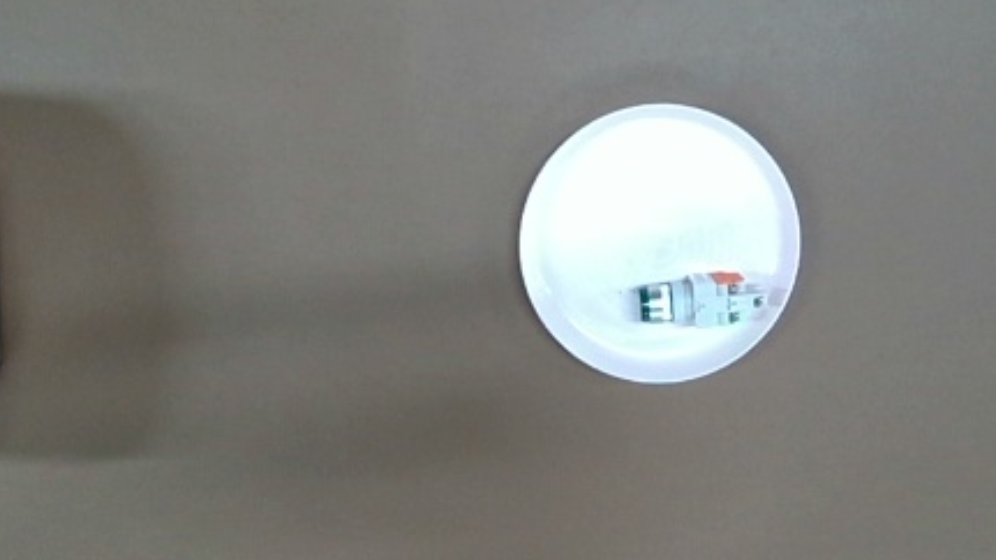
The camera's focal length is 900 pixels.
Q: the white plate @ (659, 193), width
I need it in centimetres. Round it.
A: About 18 cm across.
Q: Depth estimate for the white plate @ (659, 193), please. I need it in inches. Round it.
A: I'd estimate 23 in.
